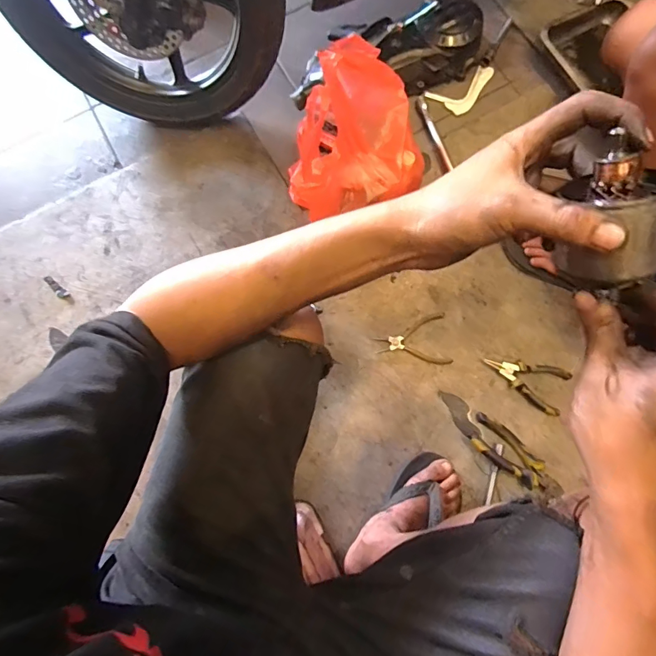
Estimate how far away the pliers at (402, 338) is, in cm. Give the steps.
Edges: (372, 339), (452, 361)
True size parallel to the image plane ≈ 15.3 cm
Size in the image = √((452 - 372)² + (361 - 339)²) = 83 px
Focal length ≈ 440 px
Distance from the camera = focal length × true size / size in the image = 440 × 15.3 / 83 = 81.1 cm
